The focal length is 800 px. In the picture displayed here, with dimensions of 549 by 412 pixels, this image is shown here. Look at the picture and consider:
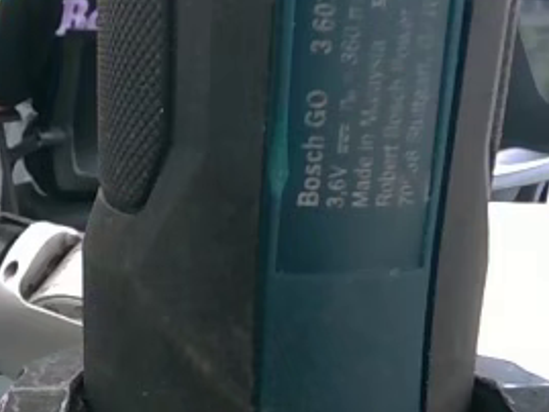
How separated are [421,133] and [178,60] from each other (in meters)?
0.02

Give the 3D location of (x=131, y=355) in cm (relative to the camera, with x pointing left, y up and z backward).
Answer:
(1.2, -1.3, -6.8)

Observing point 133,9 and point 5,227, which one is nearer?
point 133,9

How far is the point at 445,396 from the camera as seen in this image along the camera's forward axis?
70 mm

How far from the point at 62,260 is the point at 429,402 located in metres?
0.21

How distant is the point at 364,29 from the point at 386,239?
0.02 m

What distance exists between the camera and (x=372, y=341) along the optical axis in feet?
0.21

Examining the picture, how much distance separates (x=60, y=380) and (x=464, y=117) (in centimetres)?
4.5

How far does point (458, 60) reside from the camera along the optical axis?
0.06 m

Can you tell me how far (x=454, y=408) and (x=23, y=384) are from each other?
0.04 m

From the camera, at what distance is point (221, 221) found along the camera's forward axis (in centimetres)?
6.3

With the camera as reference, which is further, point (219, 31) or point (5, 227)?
point (5, 227)

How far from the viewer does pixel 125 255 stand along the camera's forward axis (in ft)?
0.22

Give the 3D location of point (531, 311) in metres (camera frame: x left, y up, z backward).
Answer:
(-0.148, -0.062, -0.469)

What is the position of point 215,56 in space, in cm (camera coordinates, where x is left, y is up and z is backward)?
(0.4, 1.1, -6.1)

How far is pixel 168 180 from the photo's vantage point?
0.210ft

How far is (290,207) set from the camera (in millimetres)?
62

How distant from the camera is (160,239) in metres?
0.07

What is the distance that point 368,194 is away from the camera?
6.3cm
